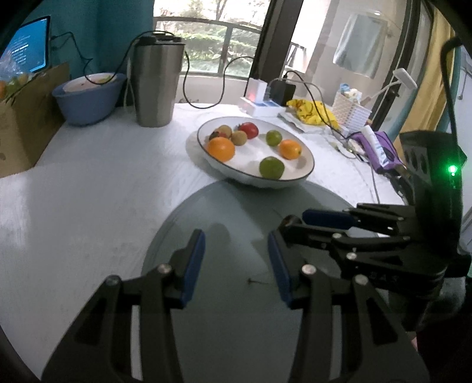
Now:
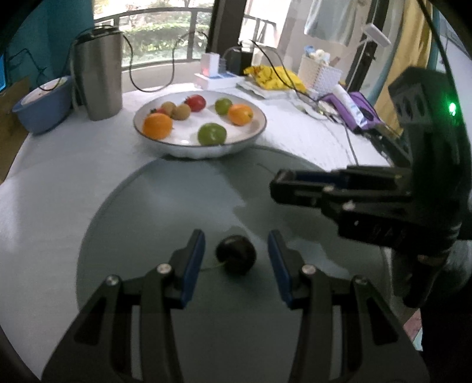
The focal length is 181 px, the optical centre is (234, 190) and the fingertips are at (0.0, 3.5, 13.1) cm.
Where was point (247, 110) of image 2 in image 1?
[297, 146]
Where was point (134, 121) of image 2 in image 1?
[198, 139]
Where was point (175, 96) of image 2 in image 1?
[229, 120]
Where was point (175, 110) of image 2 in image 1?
[233, 135]
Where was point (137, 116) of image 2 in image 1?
[199, 134]
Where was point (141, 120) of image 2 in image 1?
[203, 139]
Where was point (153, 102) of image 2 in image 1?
[211, 123]
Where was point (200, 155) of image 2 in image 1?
[263, 186]
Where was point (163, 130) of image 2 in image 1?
[227, 155]
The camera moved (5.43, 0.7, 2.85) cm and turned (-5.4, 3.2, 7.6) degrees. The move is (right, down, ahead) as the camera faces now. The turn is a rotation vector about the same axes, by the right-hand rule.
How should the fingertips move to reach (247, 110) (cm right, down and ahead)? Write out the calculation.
Same point in image 1: (297, 146)
Lens distortion: too large to triangulate
Depth ≈ 23.2 cm
Right of the camera ≈ 1.8 cm
Down from the camera ≈ -11.0 cm
Offset = (right, down, depth) - fingertips = (1.8, -11.0, 23.2) - (0.0, 3.5, 13.1) = (1.8, -14.5, 10.1) cm
Between the fingers? no
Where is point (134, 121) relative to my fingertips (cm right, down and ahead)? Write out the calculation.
Same point in image 1: (198, 139)
Lens distortion: too large to triangulate
Depth ≈ 18.4 cm
Right of the camera ≈ -12.1 cm
Down from the camera ≈ -8.4 cm
Offset = (right, down, depth) - fingertips = (-12.1, -8.4, 18.4) - (0.0, 3.5, 13.1) = (-12.1, -11.9, 5.3) cm
Between the fingers? no
